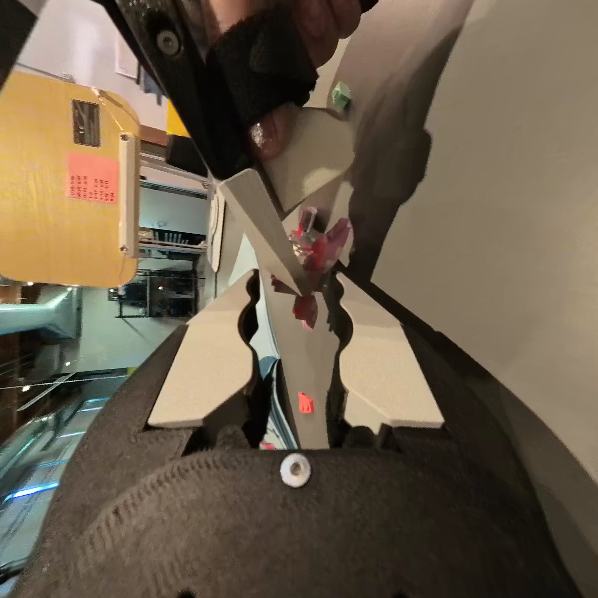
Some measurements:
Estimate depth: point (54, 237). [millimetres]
448 mm.

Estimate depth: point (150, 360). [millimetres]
79 mm.

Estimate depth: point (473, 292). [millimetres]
94 mm.

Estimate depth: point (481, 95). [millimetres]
94 mm.

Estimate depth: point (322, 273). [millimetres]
131 mm.

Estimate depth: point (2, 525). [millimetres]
3292 mm.

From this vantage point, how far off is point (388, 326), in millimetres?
94 mm.

